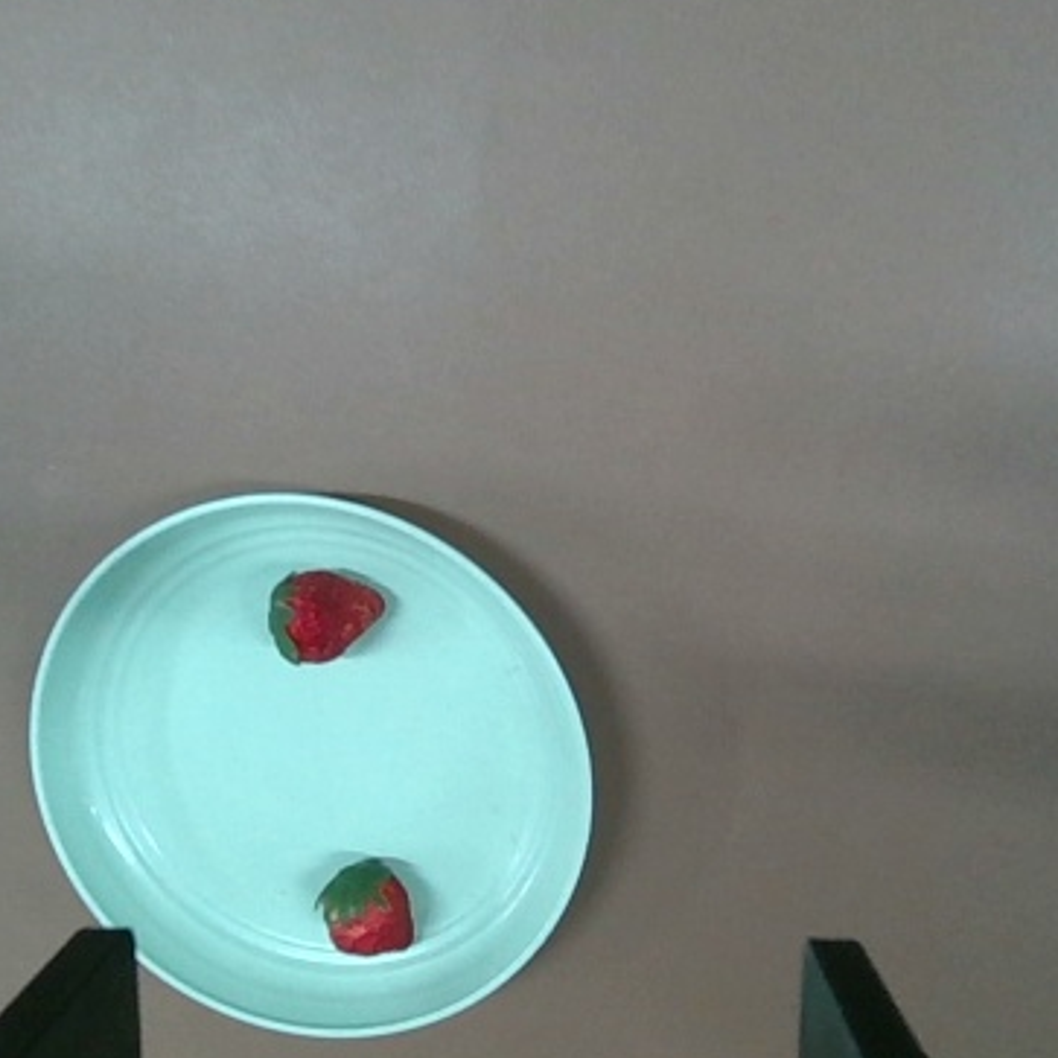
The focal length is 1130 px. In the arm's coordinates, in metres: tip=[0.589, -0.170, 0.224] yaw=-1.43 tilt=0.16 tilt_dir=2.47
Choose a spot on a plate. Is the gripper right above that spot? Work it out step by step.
Plate: pixel (214, 773)
Going straight down, the gripper lands at: (592, 625)
Error right in the image ≈ -0.140 m
Error up in the image ≈ -0.059 m
Image right, in the arm's axes = (cos(yaw), sin(yaw)) = (cos(-1.43), sin(-1.43)) = (0.140, -0.990)
Image up, in the arm's axes = (-sin(yaw), cos(yaw)) = (0.990, 0.140)
Move = error right × image right + error up × image up = -0.140 × (0.140, -0.990) + (-0.059) × (0.990, 0.140) = (-0.078, 0.130) m
Goal = tip + move = (0.589, -0.170) + (-0.078, 0.130) = (0.511, -0.040) m
Distance to move = √((-0.078)² + 0.130²) = 0.152 m
Lined up (within 0.02 m)? 0.152 ≥ 0.02, so no
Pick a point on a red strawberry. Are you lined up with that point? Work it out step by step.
Red strawberry: pixel (368, 904)
Going straight down, the gripper lands at: (592, 625)
Error right in the image ≈ -0.077 m
Error up in the image ≈ -0.096 m
Image right, in the arm's axes = (cos(yaw), sin(yaw)) = (cos(-1.43), sin(-1.43)) = (0.140, -0.990)
Image up, in the arm's axes = (-sin(yaw), cos(yaw)) = (0.990, 0.140)
Move = error right × image right + error up × image up = -0.077 × (0.140, -0.990) + (-0.096) × (0.990, 0.140) = (-0.106, 0.063) m
Goal = tip + move = (0.589, -0.170) + (-0.106, 0.063) = (0.483, -0.107) m
Distance to move = √((-0.106)² + 0.063²) = 0.123 m
Lined up (within 0.02 m)? 0.123 ≥ 0.02, so no
